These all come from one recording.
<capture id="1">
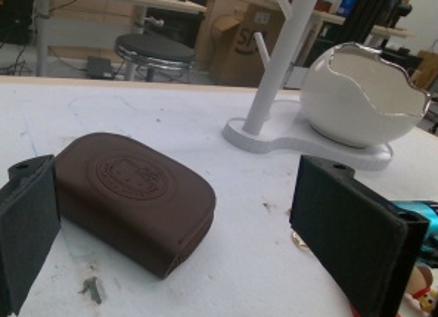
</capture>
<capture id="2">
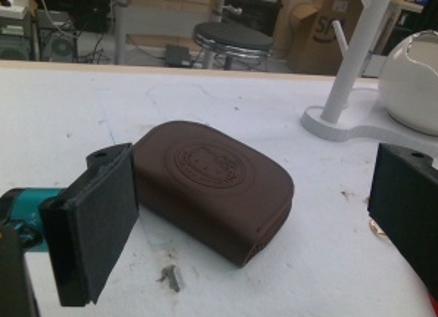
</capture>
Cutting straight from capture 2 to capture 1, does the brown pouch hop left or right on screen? Left.
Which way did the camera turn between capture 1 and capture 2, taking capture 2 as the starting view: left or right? Right.
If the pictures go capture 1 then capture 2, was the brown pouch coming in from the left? Yes.
